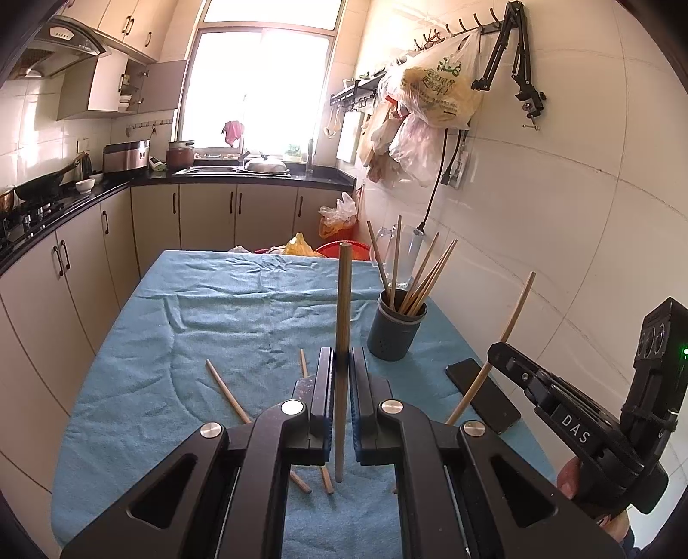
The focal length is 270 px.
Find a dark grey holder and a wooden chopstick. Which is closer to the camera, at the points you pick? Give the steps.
Dark grey holder: pixel (392, 330), depth ≈ 40.9 cm
Wooden chopstick: pixel (486, 369), depth ≈ 17.7 cm
Comparison: 17.7 < 40.9
Closer: wooden chopstick
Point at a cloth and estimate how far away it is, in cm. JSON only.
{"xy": [240, 311], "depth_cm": 47.2}
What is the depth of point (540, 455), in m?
0.276
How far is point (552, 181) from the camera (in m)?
0.398
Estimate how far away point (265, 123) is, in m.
1.719
